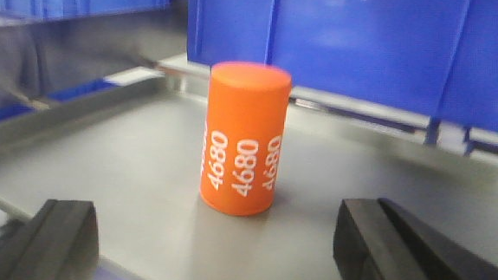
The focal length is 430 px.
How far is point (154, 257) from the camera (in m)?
0.218
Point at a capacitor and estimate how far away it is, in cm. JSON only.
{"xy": [244, 137], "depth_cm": 24.1}
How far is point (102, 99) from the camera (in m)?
0.390
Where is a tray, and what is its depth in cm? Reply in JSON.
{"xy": [117, 172], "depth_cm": 29.4}
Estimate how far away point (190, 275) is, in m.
0.209
